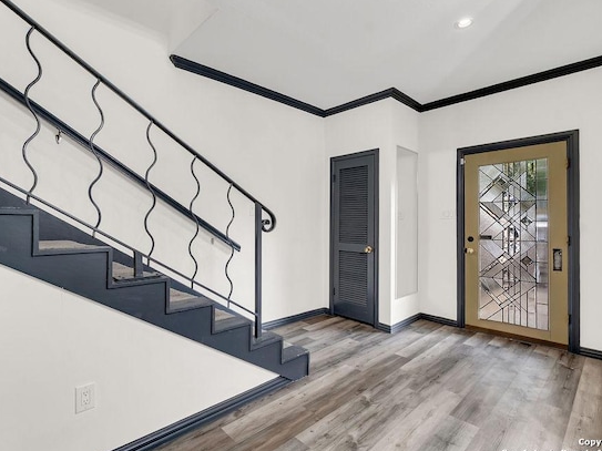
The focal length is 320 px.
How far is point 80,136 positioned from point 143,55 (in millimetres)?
978

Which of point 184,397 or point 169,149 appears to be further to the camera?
point 169,149

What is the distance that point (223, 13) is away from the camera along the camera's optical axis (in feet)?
7.37

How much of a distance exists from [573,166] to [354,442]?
3.09 m

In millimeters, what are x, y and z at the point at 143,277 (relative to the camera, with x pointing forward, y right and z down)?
(1673, -824, 272)

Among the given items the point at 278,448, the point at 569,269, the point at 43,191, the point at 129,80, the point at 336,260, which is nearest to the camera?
the point at 278,448

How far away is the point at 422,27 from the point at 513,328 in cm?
304

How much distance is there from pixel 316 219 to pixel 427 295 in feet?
5.42

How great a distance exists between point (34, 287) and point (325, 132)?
355cm

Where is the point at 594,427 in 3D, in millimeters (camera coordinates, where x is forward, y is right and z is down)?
(1939, 1741, 1195)

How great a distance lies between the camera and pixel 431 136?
393 cm

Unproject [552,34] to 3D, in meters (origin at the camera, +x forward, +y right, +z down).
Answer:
(2.56, 2.00, -1.51)

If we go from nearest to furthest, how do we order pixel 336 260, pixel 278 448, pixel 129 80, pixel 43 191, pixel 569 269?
pixel 278 448 < pixel 43 191 < pixel 129 80 < pixel 569 269 < pixel 336 260

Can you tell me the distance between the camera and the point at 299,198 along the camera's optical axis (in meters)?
3.94

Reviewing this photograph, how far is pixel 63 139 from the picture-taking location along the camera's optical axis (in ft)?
7.44

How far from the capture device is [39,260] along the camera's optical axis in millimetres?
1328

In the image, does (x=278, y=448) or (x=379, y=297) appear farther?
(x=379, y=297)

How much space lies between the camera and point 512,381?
8.16 feet

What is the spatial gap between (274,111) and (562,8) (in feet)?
8.35

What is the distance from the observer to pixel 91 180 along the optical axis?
2370 millimetres

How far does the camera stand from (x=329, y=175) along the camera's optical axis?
4170mm

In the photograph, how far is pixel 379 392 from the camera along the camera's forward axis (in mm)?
2325

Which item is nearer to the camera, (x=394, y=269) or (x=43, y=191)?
(x=43, y=191)
